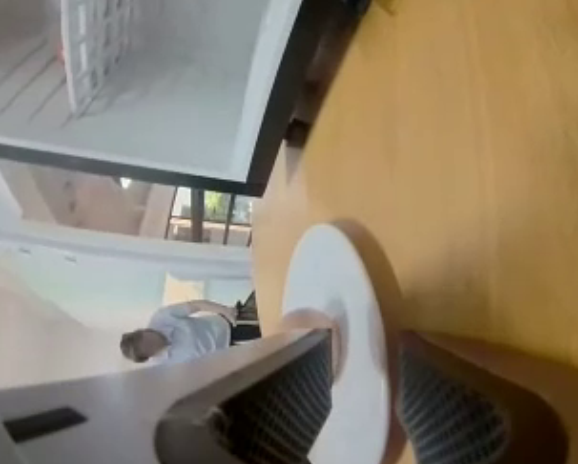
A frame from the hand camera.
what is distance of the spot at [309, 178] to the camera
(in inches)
Approximately 9.7 inches

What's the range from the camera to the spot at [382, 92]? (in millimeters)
Approximately 138 millimeters

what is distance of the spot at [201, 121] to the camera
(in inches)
Approximately 11.1 inches

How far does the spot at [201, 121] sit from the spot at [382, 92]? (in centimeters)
Approximately 20.3 centimeters

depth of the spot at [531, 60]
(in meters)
Approximately 0.056 meters

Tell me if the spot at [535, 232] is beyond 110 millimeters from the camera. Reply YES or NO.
NO

